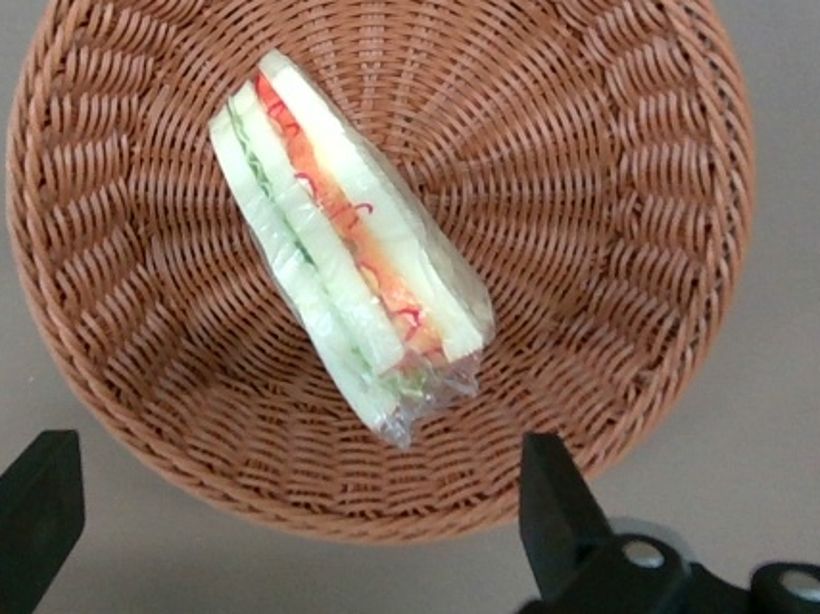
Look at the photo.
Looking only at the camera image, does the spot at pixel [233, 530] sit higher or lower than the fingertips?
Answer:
Lower
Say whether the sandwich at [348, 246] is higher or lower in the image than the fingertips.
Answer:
Higher
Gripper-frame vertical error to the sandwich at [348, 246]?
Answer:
Up by 24 millimeters
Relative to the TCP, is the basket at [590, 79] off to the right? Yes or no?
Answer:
Yes
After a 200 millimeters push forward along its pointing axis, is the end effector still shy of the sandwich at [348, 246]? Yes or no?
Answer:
No
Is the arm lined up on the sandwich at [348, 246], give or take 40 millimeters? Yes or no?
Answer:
Yes
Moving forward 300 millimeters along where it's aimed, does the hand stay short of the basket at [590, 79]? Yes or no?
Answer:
No
